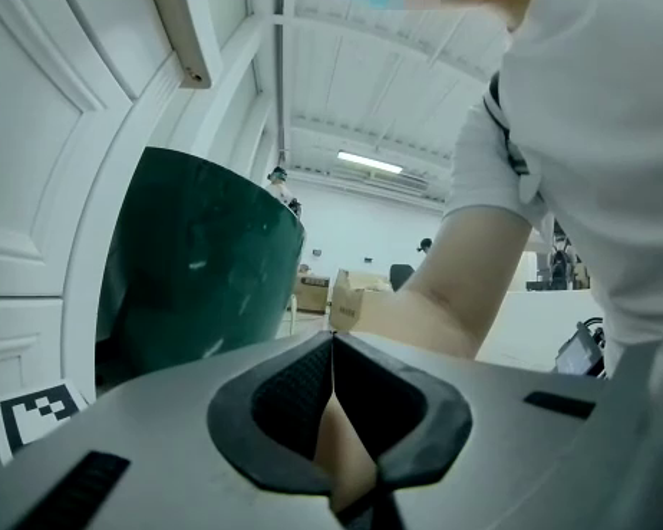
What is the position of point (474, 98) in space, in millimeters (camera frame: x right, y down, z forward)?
(1806, -1979, 1893)

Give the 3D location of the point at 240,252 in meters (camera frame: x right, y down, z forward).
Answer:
(-0.197, -0.024, 0.447)

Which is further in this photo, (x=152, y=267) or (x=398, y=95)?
(x=398, y=95)

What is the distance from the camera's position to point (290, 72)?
182.8 centimetres

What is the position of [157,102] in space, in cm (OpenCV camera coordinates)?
(-22.7, -19.9, 18.1)

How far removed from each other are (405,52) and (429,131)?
1.545 metres

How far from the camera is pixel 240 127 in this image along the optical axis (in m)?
1.942

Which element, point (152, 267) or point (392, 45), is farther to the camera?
point (392, 45)

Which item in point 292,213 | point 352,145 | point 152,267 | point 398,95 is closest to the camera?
point 152,267

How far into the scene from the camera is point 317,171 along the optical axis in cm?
421.7

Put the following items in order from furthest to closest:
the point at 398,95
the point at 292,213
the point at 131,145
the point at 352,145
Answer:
the point at 352,145 > the point at 398,95 > the point at 292,213 > the point at 131,145

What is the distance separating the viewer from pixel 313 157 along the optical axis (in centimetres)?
383.3

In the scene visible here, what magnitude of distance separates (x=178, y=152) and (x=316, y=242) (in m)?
3.943

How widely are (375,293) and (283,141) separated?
2953 mm

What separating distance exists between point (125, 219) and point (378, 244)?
4.421 metres

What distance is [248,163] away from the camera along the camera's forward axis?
2.045m

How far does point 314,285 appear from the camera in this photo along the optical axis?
114.70 inches

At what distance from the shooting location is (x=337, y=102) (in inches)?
96.72

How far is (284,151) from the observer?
3.564m

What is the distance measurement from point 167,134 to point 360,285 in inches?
82.24

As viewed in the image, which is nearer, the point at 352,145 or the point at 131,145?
the point at 131,145

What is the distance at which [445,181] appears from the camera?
3.957 m

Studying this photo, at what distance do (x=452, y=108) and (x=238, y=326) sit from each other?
3294mm
